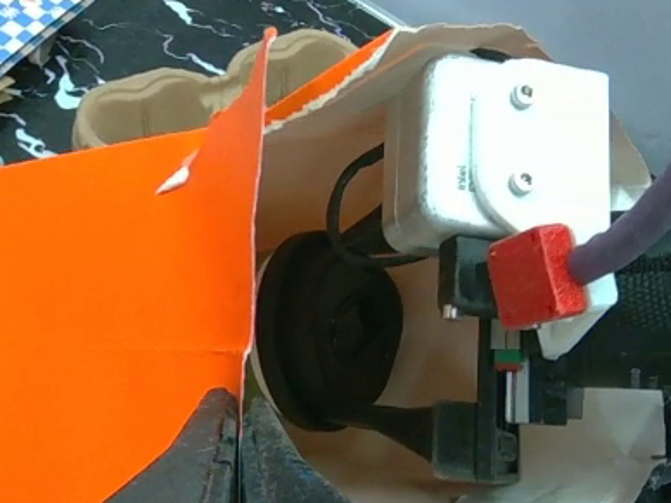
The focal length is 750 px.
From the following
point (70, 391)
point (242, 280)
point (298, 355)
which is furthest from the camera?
point (298, 355)

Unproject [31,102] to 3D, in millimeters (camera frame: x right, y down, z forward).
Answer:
(-217, -106, 523)

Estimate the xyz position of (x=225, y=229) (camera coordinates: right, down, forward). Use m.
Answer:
(-0.021, -0.004, 0.144)

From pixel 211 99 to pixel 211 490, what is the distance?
1.422 ft

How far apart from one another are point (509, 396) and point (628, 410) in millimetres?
80

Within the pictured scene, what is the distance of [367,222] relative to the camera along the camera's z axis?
1.030ft

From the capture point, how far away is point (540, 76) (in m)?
0.175

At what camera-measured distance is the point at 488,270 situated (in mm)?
167

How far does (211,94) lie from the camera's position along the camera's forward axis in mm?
502

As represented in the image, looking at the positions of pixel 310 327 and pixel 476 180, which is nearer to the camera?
pixel 476 180

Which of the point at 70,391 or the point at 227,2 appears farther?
the point at 227,2

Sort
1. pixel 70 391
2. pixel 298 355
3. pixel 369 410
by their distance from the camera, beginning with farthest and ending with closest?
pixel 298 355
pixel 369 410
pixel 70 391

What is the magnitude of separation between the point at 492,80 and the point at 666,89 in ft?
1.805

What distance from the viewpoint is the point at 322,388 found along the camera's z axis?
309 mm

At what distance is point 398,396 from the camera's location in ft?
1.097

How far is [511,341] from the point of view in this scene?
0.212 m

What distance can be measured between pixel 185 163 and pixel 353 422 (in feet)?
0.533

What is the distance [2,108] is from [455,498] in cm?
41.3

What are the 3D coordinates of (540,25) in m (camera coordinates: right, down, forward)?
(0.169, -0.188, 0.668)

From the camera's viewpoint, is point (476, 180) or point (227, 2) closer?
point (476, 180)

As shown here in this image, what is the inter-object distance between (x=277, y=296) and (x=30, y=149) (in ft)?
0.922

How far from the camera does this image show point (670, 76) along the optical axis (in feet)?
2.146

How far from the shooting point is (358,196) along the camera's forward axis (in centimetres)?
30.4
